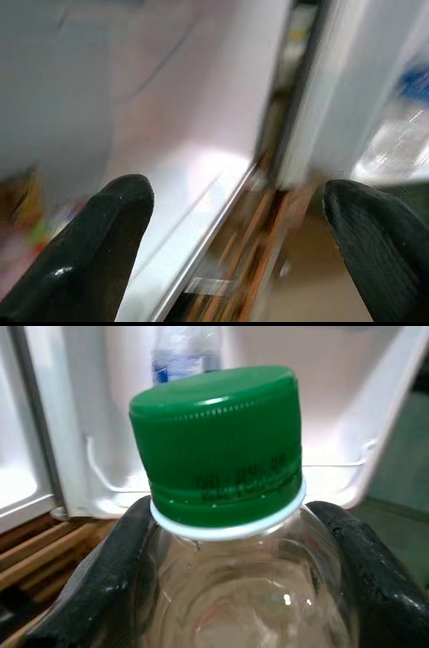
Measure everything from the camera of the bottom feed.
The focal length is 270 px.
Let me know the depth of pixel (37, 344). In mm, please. It's 253 mm away.
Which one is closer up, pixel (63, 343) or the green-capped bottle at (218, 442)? Pretty sure it's the green-capped bottle at (218, 442).
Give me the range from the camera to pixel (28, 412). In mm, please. Close to 316 mm.
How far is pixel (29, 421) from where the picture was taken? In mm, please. Somewhere near 323 mm.
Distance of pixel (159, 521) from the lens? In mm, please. Roughly 67 mm.
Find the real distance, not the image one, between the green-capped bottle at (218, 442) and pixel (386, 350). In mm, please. Around 277 mm.
